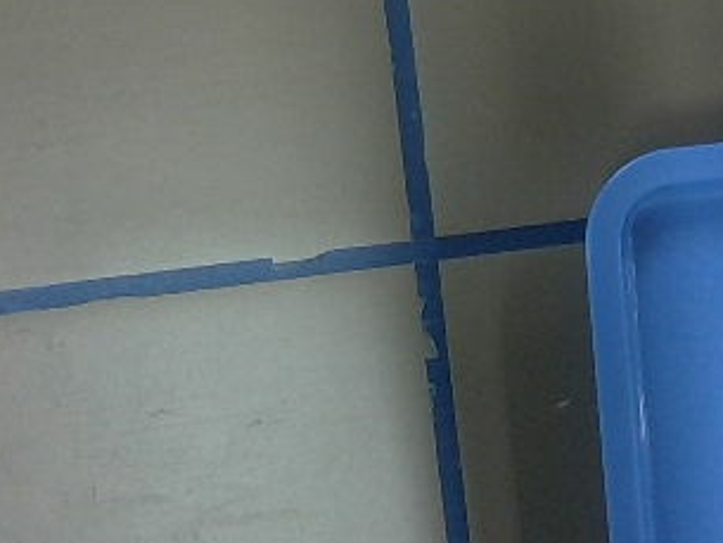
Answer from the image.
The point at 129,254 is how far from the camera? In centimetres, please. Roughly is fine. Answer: Approximately 47 cm.
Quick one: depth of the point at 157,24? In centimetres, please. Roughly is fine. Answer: Approximately 45 cm.
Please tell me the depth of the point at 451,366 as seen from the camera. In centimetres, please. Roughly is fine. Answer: 47 cm from the camera.
